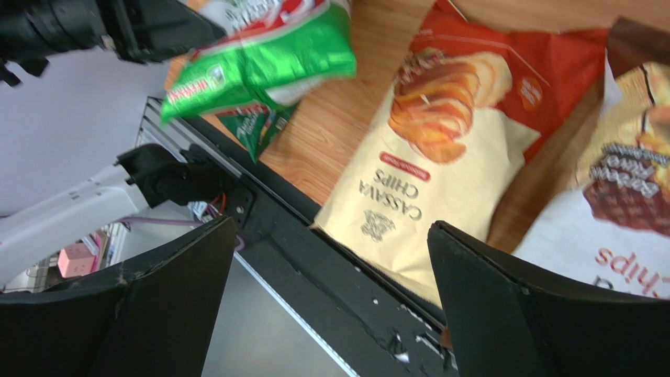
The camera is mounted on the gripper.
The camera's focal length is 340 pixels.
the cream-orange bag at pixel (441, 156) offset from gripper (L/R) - 9 cm right
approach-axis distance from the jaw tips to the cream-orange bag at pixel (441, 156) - 12 cm
